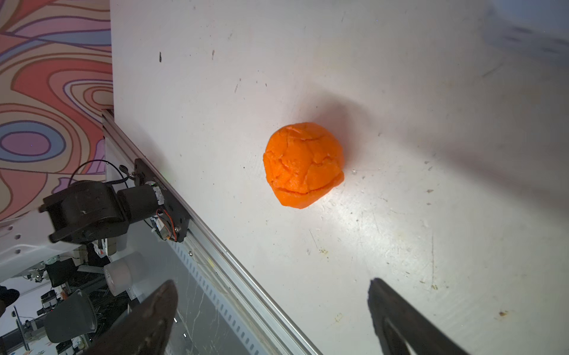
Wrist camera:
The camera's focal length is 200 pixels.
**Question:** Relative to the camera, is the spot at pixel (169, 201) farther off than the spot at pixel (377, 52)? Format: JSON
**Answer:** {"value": true}

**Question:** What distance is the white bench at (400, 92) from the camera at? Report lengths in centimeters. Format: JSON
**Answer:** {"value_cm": 15}

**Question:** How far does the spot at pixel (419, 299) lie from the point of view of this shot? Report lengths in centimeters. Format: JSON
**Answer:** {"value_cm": 17}

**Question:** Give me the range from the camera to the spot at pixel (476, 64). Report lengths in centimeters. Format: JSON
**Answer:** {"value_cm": 13}

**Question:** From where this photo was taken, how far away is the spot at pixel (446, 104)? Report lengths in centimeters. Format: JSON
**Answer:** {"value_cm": 14}

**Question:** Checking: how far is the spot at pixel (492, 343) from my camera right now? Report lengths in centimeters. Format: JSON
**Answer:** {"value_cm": 15}

